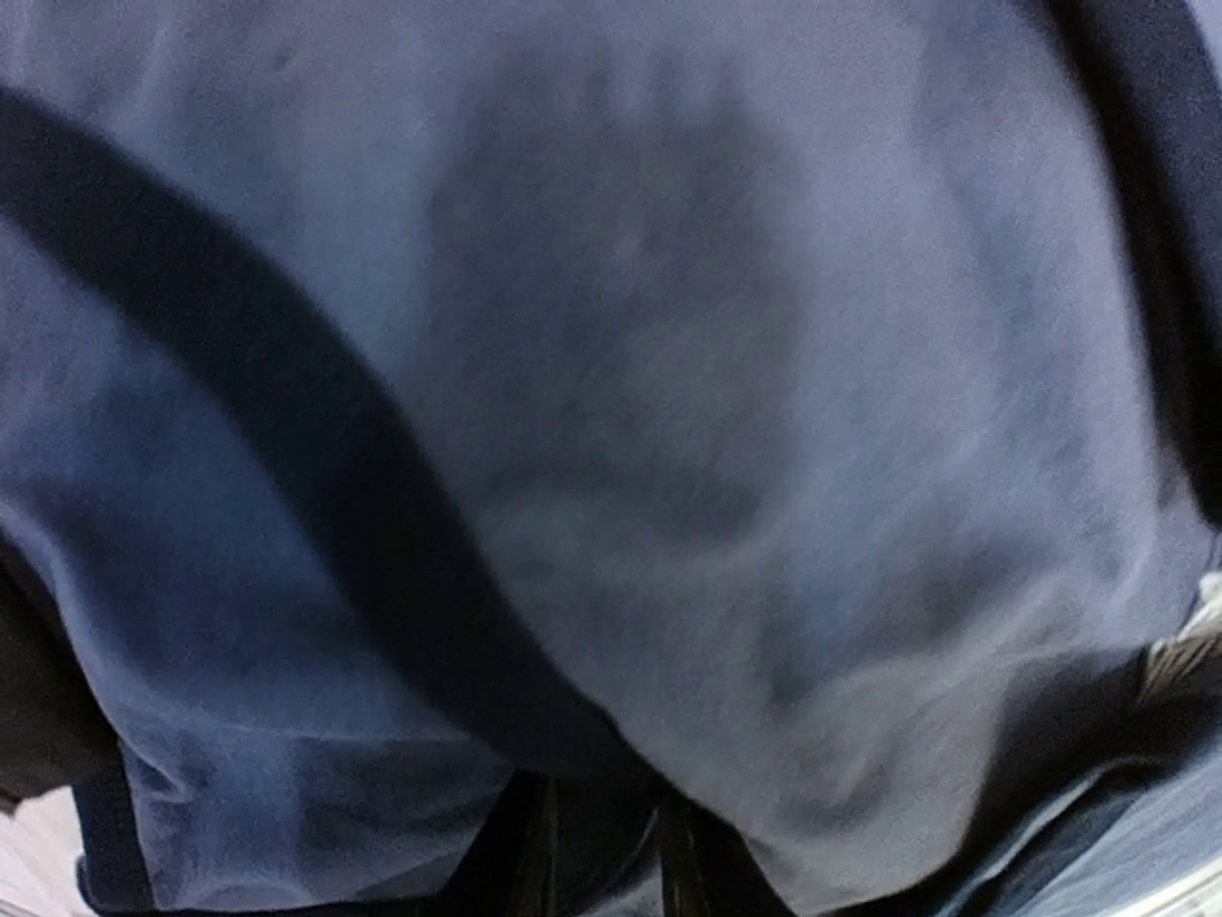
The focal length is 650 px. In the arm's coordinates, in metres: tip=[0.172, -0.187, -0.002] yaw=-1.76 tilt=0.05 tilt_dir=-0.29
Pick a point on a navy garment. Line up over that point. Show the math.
Navy garment: at (749, 310)
Spot straight below the gripper: (608, 785)
Offset right in the image ≈ 0.015 m
Offset up in the image ≈ 0.072 m
Image right, in the arm's axes = (cos(yaw), sin(yaw)) = (cos(-1.76), sin(-1.76)) = (-0.188, -0.982)
Image up, in the arm's axes = (-sin(yaw), cos(yaw)) = (0.982, -0.188)
Move = offset right · image right + offset up · image up = 0.015 · (-0.188, -0.982) + 0.072 · (0.982, -0.188) = (0.068, -0.028) m
New position = tip + move = (0.172, -0.187) + (0.068, -0.028) = (0.240, -0.215) m
Length of the move = √(0.068² + (-0.028)²) = 0.074 m
Lined up to begin with (within 0.02 m)? 0.074 ≥ 0.02, so no
